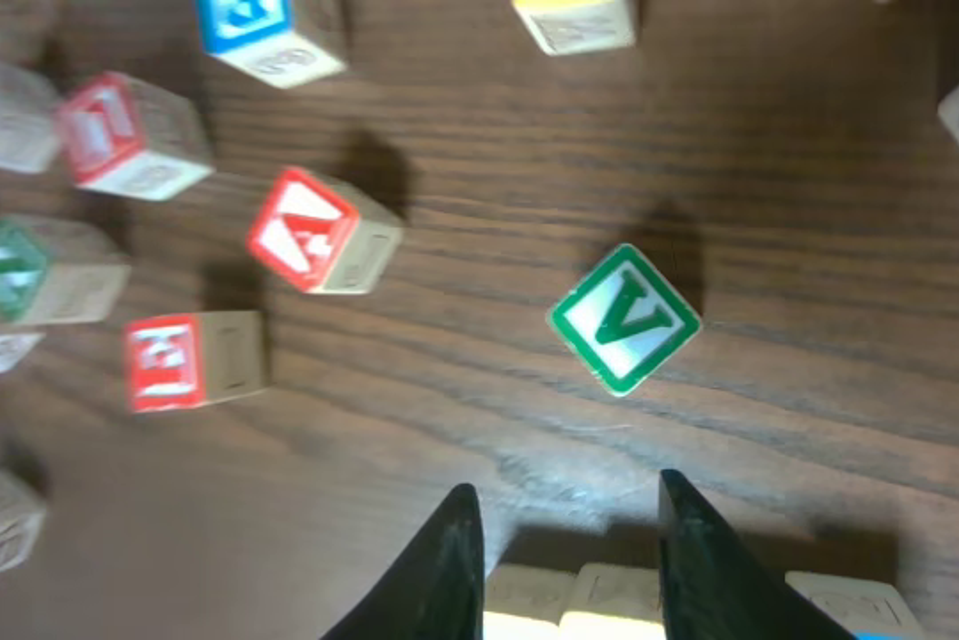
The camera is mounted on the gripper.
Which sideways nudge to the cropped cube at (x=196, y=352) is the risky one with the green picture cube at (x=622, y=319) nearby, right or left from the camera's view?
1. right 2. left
1
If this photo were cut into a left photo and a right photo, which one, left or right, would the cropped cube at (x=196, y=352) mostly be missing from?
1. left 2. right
2
